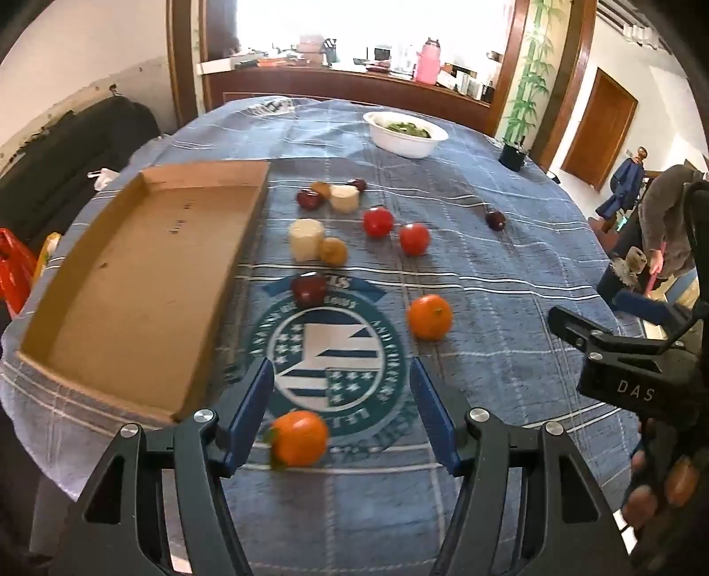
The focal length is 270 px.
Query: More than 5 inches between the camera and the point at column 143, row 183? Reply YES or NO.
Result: YES
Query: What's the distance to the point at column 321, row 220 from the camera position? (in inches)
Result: 11.5 inches
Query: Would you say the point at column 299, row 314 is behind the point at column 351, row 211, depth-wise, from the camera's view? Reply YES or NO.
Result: NO
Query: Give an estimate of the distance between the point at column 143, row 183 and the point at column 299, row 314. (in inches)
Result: 12.5 inches
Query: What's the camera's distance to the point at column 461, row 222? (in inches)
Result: 12.7 inches
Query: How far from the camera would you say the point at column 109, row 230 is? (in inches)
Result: 9.6 inches
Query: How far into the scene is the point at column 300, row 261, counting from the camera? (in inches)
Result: 9.9 inches
